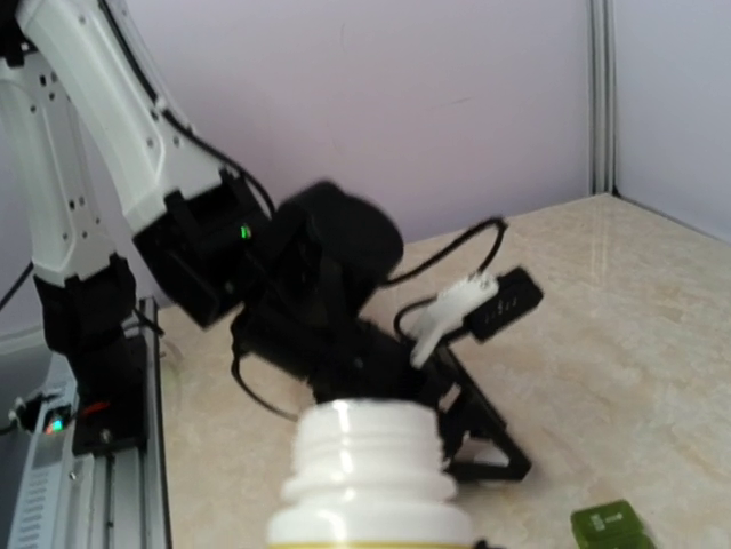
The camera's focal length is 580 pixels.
Operator: Looking at this photo, what's the depth of the spot at pixel (254, 125)? In cm, please. Tell me briefly.
Robot: Maybe 73.0 centimetres.
Operator: Estimate the real-world distance between the spot at pixel (509, 124) and the spot at pixel (700, 284). In cm, please. Tell me briefly.
Robot: Close to 38.3 centimetres.
Operator: So how far away from us is the spot at pixel (509, 124) in this picture? In cm, please. Tell me briefly.
Robot: Somewhere near 85.7 centimetres.
Operator: How far is the spot at pixel (700, 284) beyond the spot at pixel (137, 245) as seen from the camera? In cm, please. Answer in a sentence.
Robot: Depth difference is 23.9 centimetres.
Operator: Determine whether the spot at pixel (631, 243) is located at a distance greater than 200 centimetres from the camera. Write 1 for yes and 0 for no.
Robot: 0
